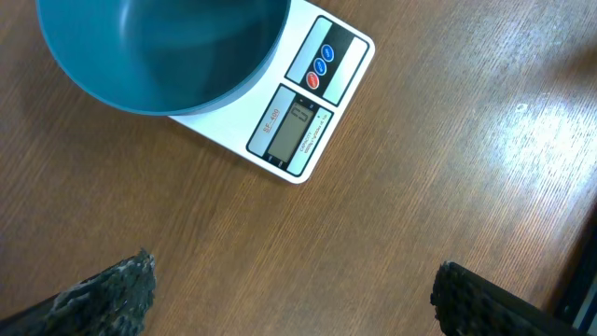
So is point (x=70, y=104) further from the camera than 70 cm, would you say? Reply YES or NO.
NO
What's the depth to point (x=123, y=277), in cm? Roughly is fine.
8 cm
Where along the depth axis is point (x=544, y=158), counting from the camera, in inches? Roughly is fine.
11 in
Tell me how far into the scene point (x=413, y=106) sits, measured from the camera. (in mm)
291 mm
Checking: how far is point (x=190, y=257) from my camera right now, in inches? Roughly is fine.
11 in
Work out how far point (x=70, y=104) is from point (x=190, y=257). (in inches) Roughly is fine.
8 in
